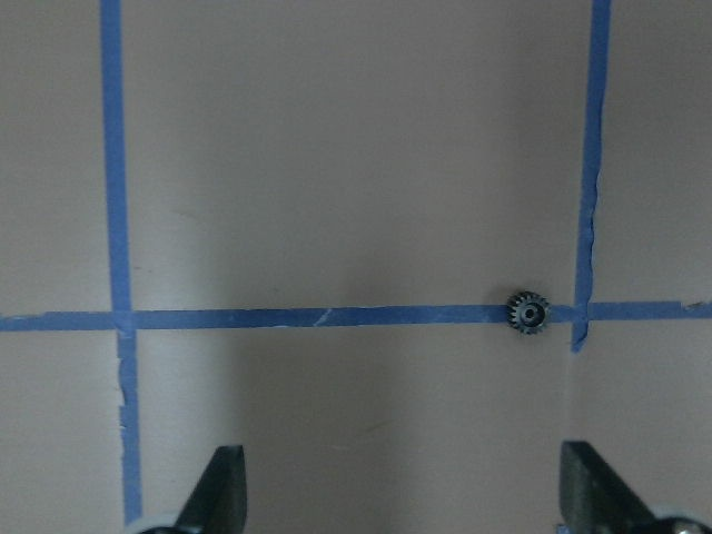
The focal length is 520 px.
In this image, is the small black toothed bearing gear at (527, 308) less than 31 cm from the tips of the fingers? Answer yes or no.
yes

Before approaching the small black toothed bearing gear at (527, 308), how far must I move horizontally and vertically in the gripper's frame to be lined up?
right by 7.7 cm; up by 2.3 cm

